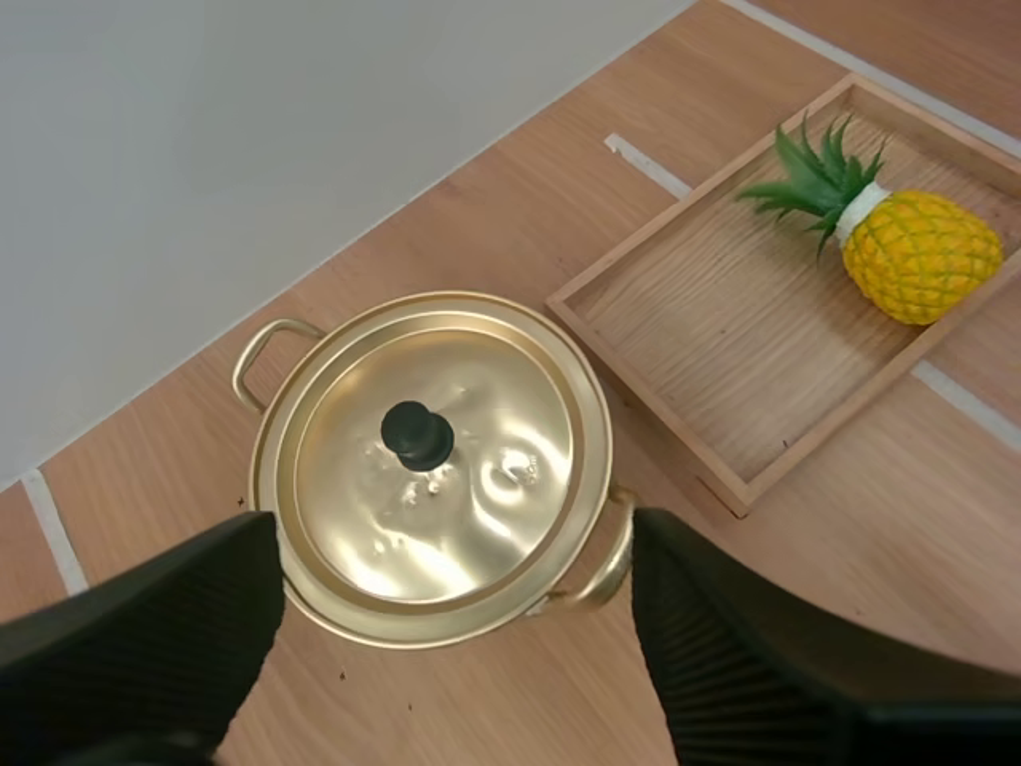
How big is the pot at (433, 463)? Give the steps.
Real span ≈ 16.8 cm
Edges: (249, 502), (612, 437)
Span in the image = √((612 - 249)² + (502 - 437)²) = 369 px
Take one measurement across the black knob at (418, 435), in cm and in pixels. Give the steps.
Real span ≈ 3.4 cm
Edges: (392, 407), (443, 462)
Span in the image = √((443 - 392)² + (462 - 407)²) = 75 px
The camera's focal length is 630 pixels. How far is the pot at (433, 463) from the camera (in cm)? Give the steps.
Distance from the camera = focal length × real span / span in the image = 630 × 16.8 / 369 = 28.7 cm
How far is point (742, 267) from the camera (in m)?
0.37
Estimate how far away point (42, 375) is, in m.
0.36
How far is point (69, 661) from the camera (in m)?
0.07
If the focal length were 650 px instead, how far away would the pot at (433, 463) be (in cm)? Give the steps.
Distance from the camera = focal length × real span / span in the image = 650 × 16.8 / 369 = 29.6 cm
